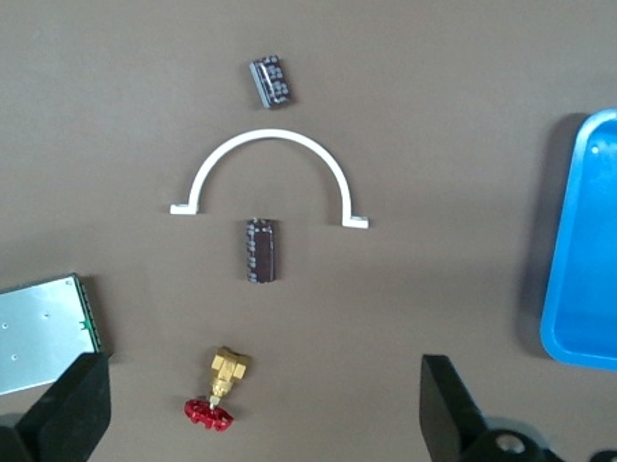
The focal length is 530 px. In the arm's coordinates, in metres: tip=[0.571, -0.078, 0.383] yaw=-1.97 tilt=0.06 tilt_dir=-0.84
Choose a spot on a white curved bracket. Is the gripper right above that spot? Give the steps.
White curved bracket: at (182, 210)
Where the gripper would land: (279, 230)
Gap right in the image ≈ -0.095 m
Gap up in the image ≈ 0.025 m
Image right, in the arm's axes = (cos(yaw), sin(yaw)) = (cos(-1.97), sin(-1.97)) = (-0.389, -0.921)
Image up, in the arm's axes = (-sin(yaw), cos(yaw)) = (0.921, -0.389)
Move = gap right × image right + gap up × image up = -0.095 × (-0.389, -0.921) + 0.025 × (0.921, -0.389) = (0.060, 0.078) m
Target = tip + move = (0.571, -0.078) + (0.060, 0.078) = (0.631, 0.000) m
Length of the move = √(0.060² + 0.078²) = 0.098 m
Lined up (within 0.02 m)? 0.098 ≥ 0.02, so no
